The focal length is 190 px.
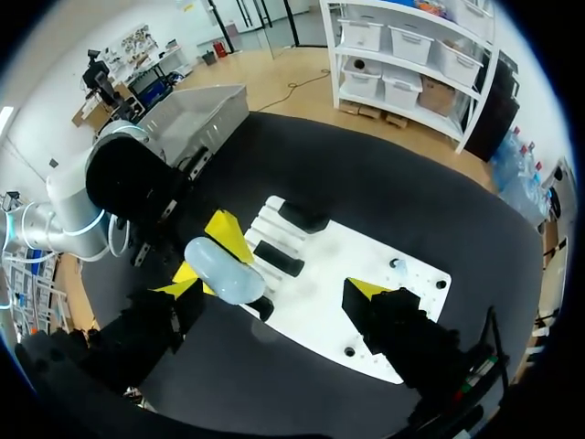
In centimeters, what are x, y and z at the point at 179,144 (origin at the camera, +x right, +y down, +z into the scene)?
(-27.2, -18.6, 44.6)

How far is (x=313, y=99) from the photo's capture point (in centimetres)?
160.3

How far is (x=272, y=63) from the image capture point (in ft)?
7.37

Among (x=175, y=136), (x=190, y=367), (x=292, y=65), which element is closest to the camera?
(x=190, y=367)

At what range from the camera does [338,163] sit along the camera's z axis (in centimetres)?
29.8

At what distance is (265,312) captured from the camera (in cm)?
19.3

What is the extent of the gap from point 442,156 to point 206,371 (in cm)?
172.4

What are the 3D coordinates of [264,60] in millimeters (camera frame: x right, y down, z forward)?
(-258, -2443, 2380)

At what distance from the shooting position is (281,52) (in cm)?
243.5

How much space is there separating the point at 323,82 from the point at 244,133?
1913mm

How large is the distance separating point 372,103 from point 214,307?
1.62m

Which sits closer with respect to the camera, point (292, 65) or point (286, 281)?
point (286, 281)

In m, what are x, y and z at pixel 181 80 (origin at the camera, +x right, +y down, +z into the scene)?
(-2.128, -2.862, 3.007)

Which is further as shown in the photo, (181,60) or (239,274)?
(181,60)

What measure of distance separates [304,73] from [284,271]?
2452 millimetres

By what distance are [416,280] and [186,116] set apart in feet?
2.27

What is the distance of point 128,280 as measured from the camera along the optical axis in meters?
0.28

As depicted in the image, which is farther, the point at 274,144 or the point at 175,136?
the point at 175,136

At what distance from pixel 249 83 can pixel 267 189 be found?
2420mm

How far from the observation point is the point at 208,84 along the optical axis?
2.40m

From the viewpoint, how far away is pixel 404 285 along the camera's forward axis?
0.19 metres

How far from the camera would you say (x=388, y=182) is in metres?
0.26

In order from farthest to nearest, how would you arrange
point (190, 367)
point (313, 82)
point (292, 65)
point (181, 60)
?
point (181, 60)
point (292, 65)
point (313, 82)
point (190, 367)
